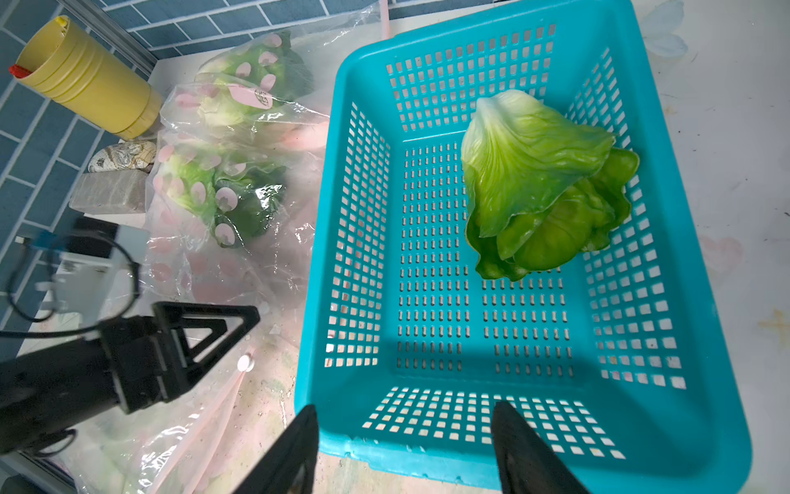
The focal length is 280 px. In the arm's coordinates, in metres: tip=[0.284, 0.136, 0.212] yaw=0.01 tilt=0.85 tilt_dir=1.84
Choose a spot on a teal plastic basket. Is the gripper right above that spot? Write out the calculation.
Teal plastic basket: at (593, 342)
Spot straight below the gripper: (454, 384)
Gap right in the picture ≈ 0.121 m
Gap up in the picture ≈ 0.034 m
Picture right, in the arm's axes = (cos(yaw), sin(yaw)) = (cos(0.01), sin(0.01)) = (1.000, 0.010)
Picture up, in the arm's axes = (-sin(yaw), cos(yaw)) = (-0.010, 1.000)
Move = gap right × picture right + gap up × picture up = 0.121 × (1.000, 0.010) + 0.034 × (-0.010, 1.000) = (0.121, 0.035) m
Goal = tip + move = (0.284, 0.136) + (0.121, 0.035) = (0.405, 0.171) m
Length of the move = √(0.121² + 0.035²) = 0.126 m
Lined up (within 0.02 m)? 0.126 ≥ 0.02, so no
